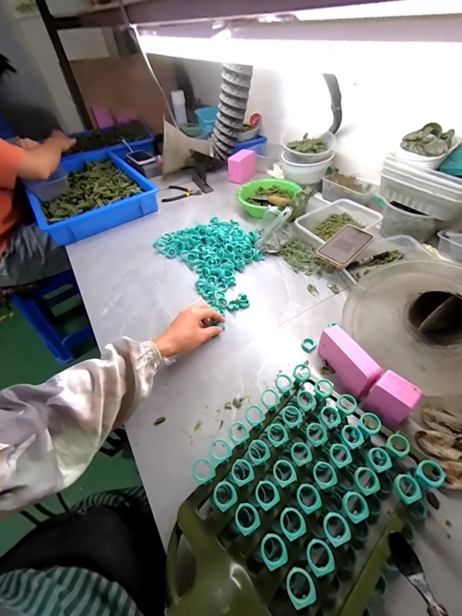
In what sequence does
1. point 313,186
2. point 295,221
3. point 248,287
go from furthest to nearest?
point 313,186
point 295,221
point 248,287

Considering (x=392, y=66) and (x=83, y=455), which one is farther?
(x=392, y=66)

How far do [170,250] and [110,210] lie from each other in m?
0.281

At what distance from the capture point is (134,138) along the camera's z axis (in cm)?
128.5

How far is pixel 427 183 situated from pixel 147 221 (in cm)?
80.1

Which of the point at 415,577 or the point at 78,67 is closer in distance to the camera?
the point at 415,577

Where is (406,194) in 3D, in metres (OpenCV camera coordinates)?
(0.434, -0.280, 0.665)

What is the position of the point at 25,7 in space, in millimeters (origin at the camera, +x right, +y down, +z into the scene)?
(-1101, -1607, 1441)

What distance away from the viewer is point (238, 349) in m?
0.543

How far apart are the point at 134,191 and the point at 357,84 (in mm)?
775

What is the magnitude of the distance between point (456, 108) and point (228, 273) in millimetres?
748

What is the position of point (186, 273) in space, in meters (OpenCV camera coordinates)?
(-0.116, -0.091, 0.706)

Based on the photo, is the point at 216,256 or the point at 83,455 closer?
the point at 83,455

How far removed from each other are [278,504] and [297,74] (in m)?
1.340

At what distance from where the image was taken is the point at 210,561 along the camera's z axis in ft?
0.969

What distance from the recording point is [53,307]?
5.353 ft

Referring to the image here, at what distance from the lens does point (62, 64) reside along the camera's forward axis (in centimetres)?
123.5

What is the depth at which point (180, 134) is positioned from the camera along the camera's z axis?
3.426 feet

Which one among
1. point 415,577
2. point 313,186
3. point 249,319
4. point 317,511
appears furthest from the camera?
point 313,186

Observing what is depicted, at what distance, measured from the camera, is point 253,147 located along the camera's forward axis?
115.5 centimetres

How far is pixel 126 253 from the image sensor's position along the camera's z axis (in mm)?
791

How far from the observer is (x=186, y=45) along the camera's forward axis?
2.876 ft

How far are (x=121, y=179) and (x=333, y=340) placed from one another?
3.342 feet
